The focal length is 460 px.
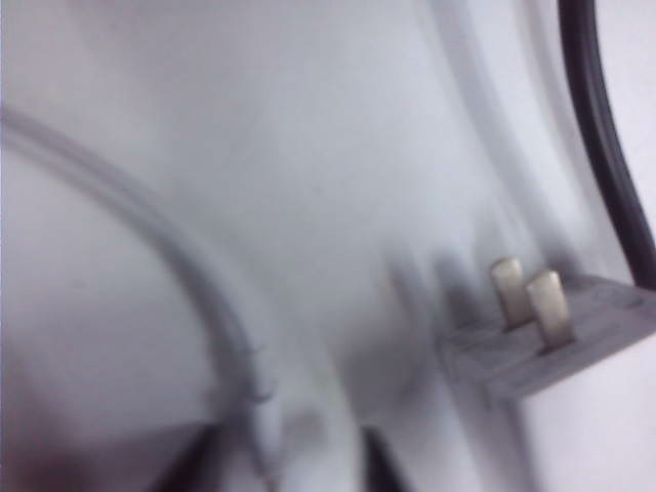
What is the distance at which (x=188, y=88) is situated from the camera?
0.281 feet

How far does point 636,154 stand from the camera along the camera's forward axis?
0.111m

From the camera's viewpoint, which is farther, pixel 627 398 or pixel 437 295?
pixel 437 295

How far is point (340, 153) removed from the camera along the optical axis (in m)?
0.095

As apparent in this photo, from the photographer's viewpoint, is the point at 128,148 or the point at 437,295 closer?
the point at 128,148

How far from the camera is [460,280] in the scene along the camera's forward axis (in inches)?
4.19

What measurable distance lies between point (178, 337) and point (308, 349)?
27 millimetres

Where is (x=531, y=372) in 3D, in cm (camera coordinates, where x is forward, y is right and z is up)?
(8.7, 3.6, -2.3)

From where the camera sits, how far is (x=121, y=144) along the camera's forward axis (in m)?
0.085

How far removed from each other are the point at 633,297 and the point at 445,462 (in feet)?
0.188

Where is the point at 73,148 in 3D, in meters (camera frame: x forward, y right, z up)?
(0.083, -0.047, 0.018)

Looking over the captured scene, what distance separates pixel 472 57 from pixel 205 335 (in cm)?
7.9

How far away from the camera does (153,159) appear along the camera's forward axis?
0.086 m

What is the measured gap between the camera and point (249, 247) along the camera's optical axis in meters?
0.093

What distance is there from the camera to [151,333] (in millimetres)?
92

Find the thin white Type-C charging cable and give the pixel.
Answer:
(153, 236)

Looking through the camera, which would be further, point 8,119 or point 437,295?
point 437,295

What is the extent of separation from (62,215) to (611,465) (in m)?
0.111
